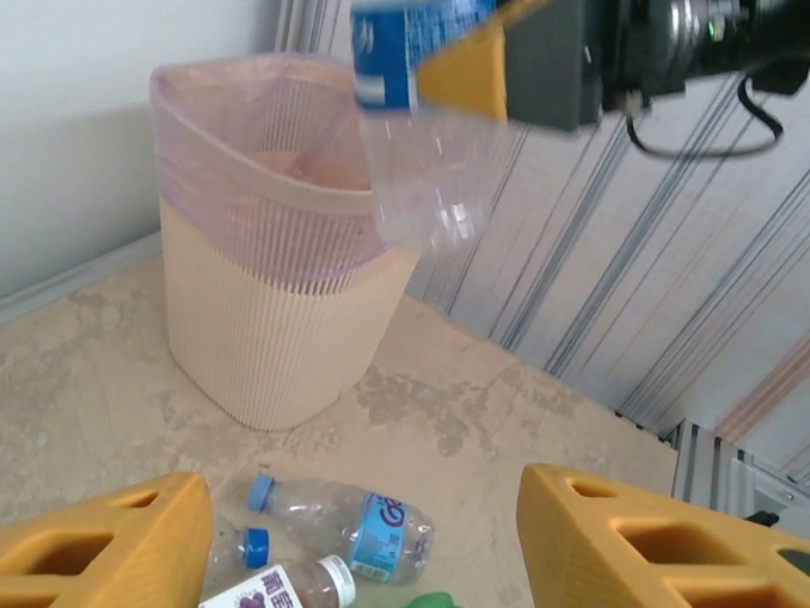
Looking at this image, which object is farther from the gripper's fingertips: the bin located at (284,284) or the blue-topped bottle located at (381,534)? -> blue-topped bottle
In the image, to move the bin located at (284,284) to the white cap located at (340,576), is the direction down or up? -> down
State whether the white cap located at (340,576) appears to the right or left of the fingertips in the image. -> left
